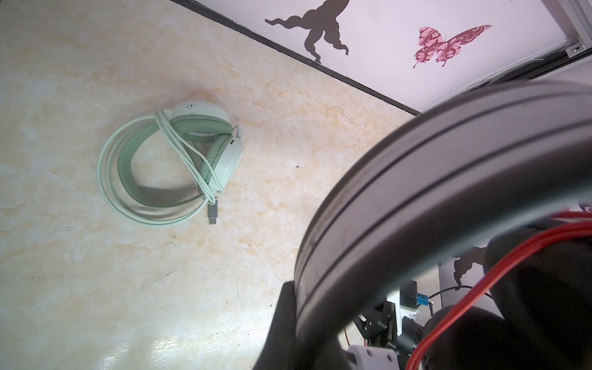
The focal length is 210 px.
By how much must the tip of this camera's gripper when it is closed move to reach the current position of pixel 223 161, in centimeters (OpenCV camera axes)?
(-12.5, -7.4, 24.8)

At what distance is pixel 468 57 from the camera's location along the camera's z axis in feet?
2.08

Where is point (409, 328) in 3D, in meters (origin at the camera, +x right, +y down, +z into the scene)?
(0.196, 0.255, 0.370)

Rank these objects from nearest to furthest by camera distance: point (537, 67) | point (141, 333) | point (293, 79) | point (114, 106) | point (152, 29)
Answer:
point (141, 333), point (114, 106), point (152, 29), point (293, 79), point (537, 67)

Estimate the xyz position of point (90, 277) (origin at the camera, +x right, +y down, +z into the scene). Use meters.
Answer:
(-0.317, 0.145, 0.314)

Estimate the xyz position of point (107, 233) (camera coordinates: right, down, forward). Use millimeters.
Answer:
(-308, 86, 332)

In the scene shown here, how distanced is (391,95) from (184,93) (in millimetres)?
701

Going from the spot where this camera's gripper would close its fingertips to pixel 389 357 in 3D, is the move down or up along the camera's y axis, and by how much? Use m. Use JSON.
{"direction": "down", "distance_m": 0.060}

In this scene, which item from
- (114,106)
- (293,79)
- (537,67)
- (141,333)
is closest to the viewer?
(141,333)

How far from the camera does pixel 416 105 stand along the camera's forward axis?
84.6cm

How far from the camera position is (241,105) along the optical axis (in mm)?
481

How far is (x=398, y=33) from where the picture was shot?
0.57 metres

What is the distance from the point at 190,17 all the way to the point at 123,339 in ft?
1.92

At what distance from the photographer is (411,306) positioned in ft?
1.11

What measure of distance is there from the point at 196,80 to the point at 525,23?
0.82m

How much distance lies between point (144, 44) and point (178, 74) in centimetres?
7.4

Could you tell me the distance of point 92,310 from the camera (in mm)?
309

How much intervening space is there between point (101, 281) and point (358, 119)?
68.0 cm

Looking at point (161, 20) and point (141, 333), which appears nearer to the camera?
point (141, 333)

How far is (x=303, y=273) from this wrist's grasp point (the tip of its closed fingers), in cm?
2.7

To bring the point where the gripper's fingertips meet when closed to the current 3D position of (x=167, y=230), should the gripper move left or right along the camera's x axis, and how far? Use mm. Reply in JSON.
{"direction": "left", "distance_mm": 236}

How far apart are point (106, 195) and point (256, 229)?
0.26 metres

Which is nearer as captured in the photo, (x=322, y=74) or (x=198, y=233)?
(x=198, y=233)

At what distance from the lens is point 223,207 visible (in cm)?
42.3

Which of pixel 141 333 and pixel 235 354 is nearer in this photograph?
pixel 141 333

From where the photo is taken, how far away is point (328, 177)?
562 millimetres

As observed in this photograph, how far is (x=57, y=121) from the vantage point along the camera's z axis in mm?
327
